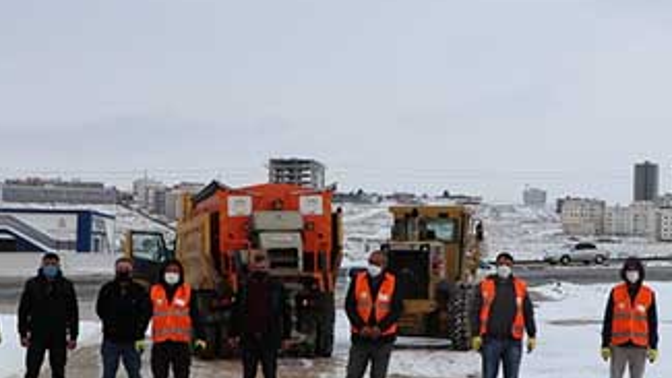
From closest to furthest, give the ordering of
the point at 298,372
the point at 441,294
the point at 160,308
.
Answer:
the point at 160,308
the point at 298,372
the point at 441,294

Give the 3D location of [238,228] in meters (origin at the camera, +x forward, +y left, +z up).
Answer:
(22.94, 1.71, -0.69)

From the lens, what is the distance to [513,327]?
1445 cm

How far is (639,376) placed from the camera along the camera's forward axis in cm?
1415

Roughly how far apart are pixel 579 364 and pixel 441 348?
479 centimetres

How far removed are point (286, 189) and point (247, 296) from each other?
9181 millimetres

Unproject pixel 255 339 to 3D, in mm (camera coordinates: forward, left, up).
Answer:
(13940, 861, -1612)

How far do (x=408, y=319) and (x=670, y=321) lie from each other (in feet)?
35.2

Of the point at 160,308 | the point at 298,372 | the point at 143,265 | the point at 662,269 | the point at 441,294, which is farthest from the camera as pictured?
the point at 662,269

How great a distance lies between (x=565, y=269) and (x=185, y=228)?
1949 inches

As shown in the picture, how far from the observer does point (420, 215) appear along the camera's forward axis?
2648cm

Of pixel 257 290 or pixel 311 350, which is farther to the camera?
pixel 311 350

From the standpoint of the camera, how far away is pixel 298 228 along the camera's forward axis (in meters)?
23.0

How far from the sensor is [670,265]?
75115 millimetres

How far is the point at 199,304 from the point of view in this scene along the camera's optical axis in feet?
76.7

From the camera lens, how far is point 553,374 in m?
20.1

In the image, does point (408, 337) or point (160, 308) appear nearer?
point (160, 308)

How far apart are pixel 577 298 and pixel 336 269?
23064 mm

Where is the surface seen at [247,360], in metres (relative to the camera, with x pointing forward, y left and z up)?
(13.94, 0.95, -1.83)

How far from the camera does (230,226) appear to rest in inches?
904

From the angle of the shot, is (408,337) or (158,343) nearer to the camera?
(158,343)

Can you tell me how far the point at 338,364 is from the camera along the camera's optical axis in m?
22.8

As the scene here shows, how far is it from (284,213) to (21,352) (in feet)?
18.0
